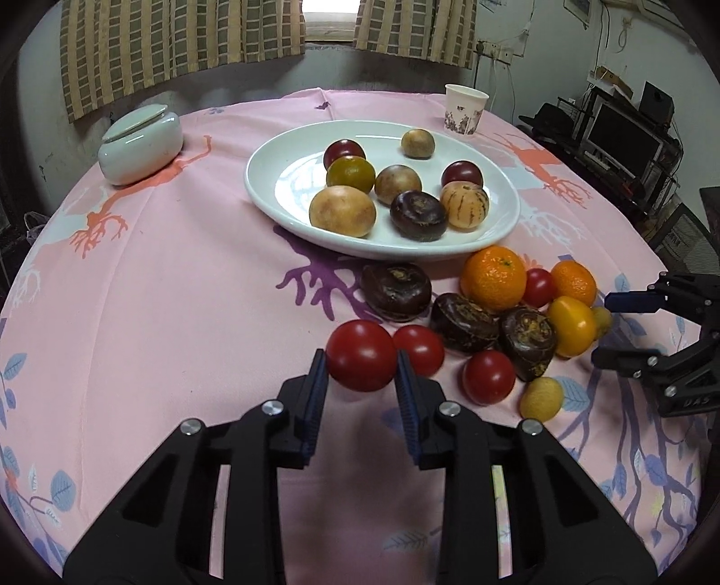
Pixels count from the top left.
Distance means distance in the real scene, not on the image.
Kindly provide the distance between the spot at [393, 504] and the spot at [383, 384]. 0.063 meters.
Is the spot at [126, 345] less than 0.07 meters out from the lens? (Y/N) N.
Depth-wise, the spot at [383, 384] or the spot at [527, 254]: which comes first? The spot at [383, 384].
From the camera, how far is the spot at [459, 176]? 0.220 meters.
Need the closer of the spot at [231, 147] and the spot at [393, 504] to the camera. The spot at [393, 504].
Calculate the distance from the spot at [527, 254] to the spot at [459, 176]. 0.094 meters.
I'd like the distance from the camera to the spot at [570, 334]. 0.139 meters.
